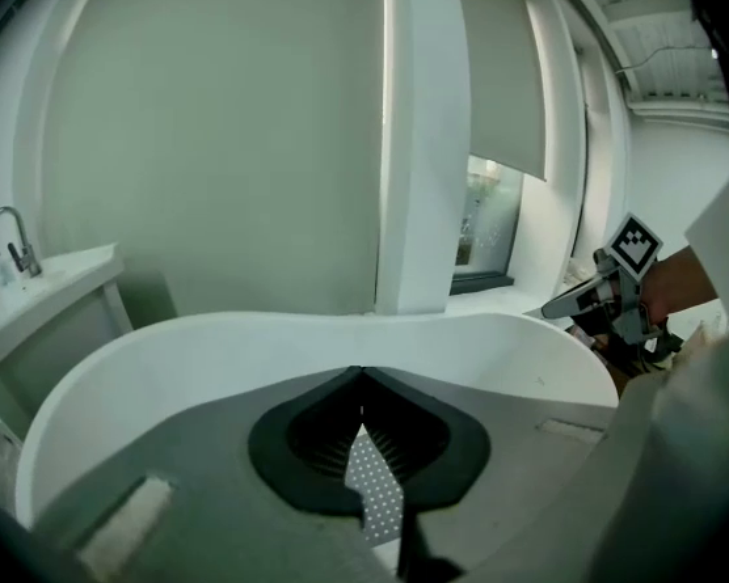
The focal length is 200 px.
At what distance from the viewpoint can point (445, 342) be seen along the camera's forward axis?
0.652 metres

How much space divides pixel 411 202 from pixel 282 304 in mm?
554

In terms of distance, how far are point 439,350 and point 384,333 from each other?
0.754ft

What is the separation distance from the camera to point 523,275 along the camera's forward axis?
1.094 metres

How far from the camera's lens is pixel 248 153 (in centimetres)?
45.6

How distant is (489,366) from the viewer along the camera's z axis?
2.278 ft

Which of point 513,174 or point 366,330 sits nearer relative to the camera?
point 366,330

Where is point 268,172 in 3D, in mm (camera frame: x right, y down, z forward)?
(-292, -360, 498)

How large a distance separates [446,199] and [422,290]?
0.966 ft

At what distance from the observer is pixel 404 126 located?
443 millimetres

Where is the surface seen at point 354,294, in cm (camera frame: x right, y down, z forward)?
(-3.8, 1.0, 75.7)

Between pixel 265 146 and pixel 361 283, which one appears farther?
pixel 361 283

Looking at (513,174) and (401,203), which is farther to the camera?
(513,174)

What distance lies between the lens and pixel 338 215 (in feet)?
2.027

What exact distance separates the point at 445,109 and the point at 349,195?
0.399m

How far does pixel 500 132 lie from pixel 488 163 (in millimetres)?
296

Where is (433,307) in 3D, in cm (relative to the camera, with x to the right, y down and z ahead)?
(24.4, 5.7, 68.5)

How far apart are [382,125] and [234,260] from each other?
2.192ft

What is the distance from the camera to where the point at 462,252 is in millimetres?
1089

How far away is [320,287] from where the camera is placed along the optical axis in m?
0.706

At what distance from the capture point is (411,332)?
60.4cm
